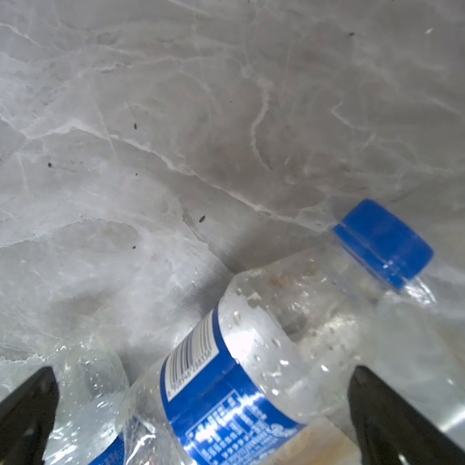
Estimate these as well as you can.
Check: the blue-labelled bottle at <256, 354> lies to the left of the end effector? (yes/no) Answer: No
If the hand keeps moving straight where it points, how far until the fingertips are level with the blue-labelled bottle at <256, 354>? Answer: 0.012 m
